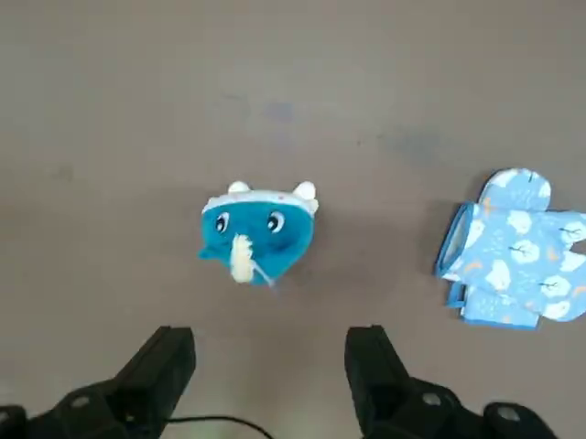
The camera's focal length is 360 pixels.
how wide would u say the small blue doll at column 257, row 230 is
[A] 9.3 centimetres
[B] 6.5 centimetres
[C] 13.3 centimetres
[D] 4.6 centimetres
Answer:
C
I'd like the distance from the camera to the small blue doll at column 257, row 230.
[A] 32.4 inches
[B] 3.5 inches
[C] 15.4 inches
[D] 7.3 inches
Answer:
C
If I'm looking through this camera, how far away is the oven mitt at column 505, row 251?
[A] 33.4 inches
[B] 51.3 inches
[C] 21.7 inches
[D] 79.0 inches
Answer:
C
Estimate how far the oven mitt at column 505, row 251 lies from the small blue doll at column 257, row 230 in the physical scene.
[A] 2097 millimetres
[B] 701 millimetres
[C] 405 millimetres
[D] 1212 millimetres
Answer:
C
